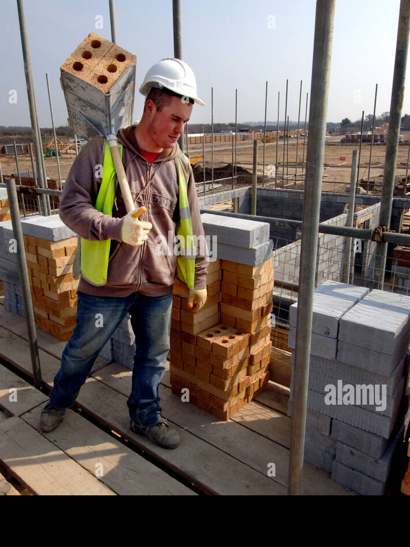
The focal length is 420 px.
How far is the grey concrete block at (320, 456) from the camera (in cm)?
262.9
